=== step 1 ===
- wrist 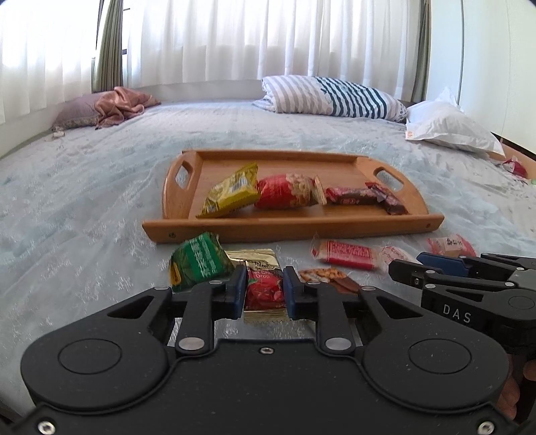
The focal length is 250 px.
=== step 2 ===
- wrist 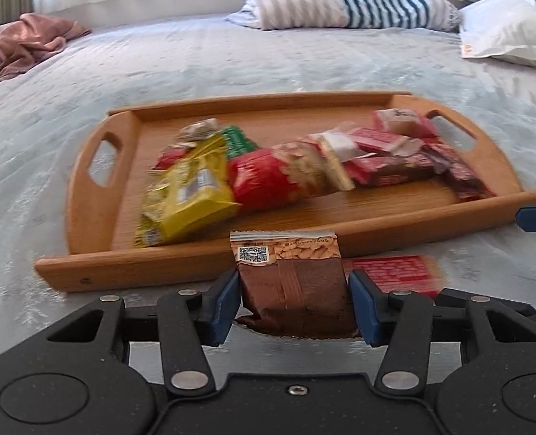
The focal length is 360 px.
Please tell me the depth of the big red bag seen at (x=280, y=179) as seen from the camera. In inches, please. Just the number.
9.1

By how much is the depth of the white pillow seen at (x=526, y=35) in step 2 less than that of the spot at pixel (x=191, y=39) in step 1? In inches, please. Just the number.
23.7

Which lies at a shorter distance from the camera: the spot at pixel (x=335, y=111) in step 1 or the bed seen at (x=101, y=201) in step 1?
bed seen at (x=101, y=201) in step 1

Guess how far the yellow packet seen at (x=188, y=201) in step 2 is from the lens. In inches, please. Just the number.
8.1

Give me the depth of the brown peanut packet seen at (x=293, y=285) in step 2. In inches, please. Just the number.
5.7

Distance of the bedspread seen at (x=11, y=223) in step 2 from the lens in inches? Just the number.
9.4

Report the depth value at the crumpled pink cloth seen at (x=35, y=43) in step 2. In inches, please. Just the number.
32.5

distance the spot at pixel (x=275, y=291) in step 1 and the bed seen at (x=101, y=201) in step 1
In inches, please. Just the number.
11.5

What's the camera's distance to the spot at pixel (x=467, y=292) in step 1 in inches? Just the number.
4.0

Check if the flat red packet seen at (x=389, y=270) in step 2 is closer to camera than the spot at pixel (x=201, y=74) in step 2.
yep

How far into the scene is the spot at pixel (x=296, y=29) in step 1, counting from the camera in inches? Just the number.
53.2

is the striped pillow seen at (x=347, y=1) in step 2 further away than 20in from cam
yep

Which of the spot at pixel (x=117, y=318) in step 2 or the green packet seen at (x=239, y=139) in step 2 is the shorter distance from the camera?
spot at pixel (x=117, y=318) in step 2

